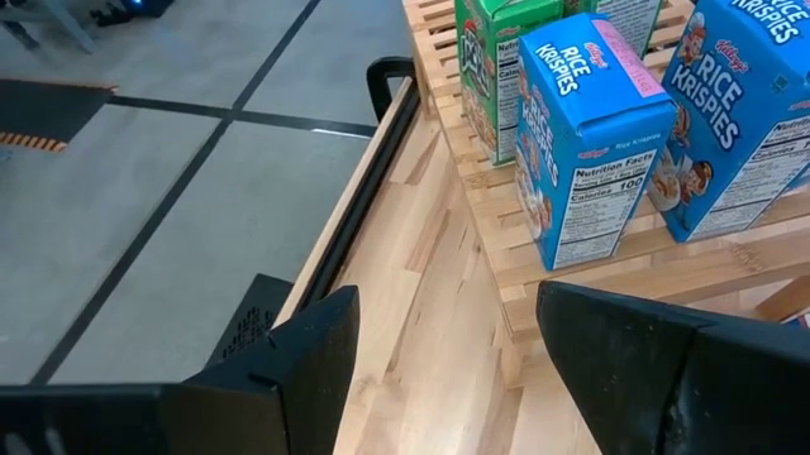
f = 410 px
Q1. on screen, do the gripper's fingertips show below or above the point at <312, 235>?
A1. below

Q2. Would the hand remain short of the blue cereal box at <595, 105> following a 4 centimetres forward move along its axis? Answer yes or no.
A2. yes

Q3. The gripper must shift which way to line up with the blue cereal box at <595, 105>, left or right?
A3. right

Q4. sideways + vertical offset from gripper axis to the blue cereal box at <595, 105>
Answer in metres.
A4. 0.060 metres right and 0.048 metres up

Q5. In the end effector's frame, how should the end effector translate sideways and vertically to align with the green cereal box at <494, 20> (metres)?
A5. 0.031 metres right and 0.084 metres up

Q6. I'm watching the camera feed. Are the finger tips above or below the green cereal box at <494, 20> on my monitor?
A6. below

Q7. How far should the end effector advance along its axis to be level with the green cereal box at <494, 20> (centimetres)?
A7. roughly 12.4 centimetres

